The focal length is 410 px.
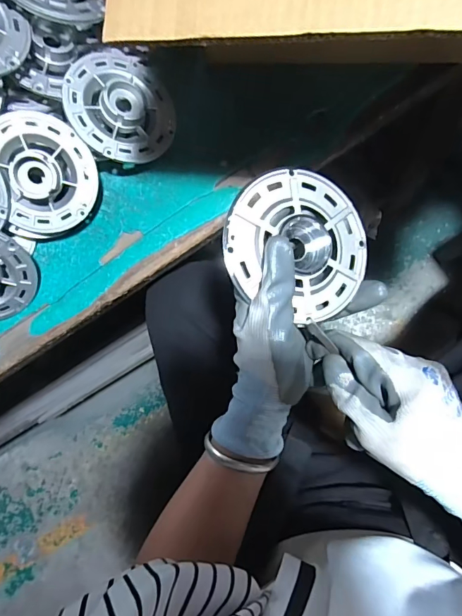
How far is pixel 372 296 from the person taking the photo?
0.974 feet

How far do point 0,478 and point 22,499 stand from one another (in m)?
0.10

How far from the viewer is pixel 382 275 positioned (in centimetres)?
111.7

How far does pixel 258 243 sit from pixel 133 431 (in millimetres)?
1017

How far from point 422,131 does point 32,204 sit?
80.2 cm

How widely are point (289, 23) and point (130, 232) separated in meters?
0.29

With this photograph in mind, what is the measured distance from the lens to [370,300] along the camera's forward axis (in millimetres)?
298

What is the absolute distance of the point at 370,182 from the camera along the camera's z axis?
88.8 cm

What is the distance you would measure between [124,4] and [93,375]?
850mm

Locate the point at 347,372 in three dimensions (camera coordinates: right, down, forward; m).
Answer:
(0.079, 0.044, 0.276)

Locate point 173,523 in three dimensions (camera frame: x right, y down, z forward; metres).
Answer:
(-0.043, 0.164, 0.309)

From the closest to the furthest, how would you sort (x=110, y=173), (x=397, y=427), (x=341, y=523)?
(x=397, y=427) < (x=341, y=523) < (x=110, y=173)

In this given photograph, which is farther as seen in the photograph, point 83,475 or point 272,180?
point 83,475

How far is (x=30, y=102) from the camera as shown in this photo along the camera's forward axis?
0.43m

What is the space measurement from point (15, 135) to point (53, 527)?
115.3 cm

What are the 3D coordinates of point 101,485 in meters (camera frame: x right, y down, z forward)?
(-0.369, 0.512, 1.179)

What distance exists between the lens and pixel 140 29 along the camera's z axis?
0.25 meters

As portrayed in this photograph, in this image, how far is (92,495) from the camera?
1.18m

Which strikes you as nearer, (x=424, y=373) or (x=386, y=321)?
(x=424, y=373)

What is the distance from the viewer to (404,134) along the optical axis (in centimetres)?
86.7

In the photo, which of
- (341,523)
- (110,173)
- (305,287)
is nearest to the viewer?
(305,287)

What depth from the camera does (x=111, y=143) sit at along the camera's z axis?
0.43 m

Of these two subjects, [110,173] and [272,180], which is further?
[110,173]
